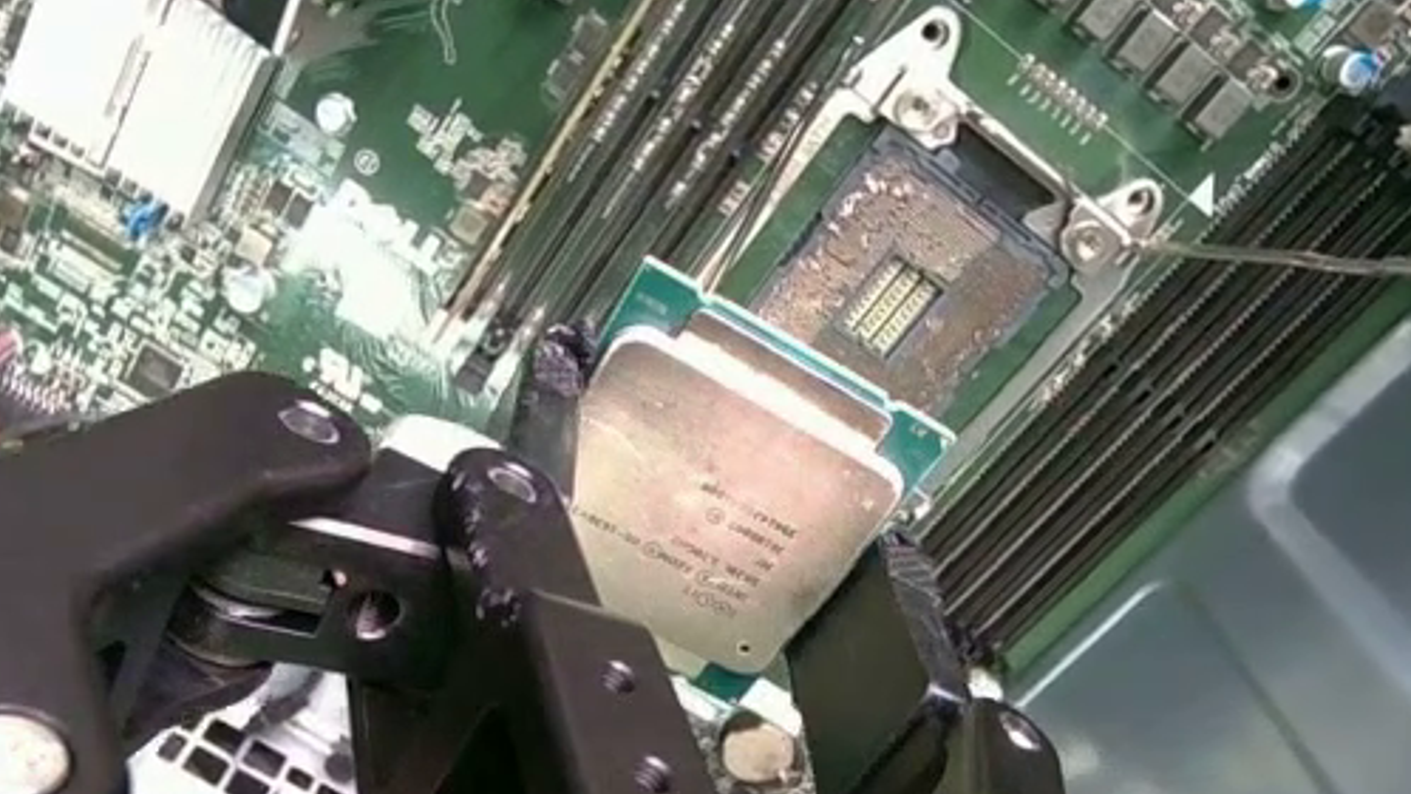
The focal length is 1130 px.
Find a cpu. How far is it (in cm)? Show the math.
Pixel: (721, 523)
Endpoints: (578, 402), (855, 564)
Span in the image = sqrt((855 - 578)**2 + (564 - 402)**2) = 321 px
Real span ~ 4.2 cm
Distance from the camera = focal length * real span / span in the image = 1130 * 4.2 / 321 = 14.8 cm
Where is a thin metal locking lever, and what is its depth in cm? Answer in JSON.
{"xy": [1293, 256], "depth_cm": 23.2}
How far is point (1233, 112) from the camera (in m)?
0.22
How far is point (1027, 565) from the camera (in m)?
0.27
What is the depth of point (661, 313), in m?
0.14
